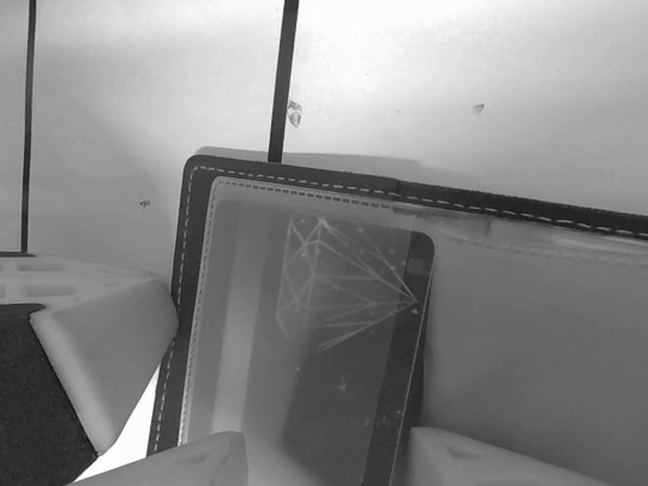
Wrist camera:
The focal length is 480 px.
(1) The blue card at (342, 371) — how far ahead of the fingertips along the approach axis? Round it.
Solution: 0.01 metres
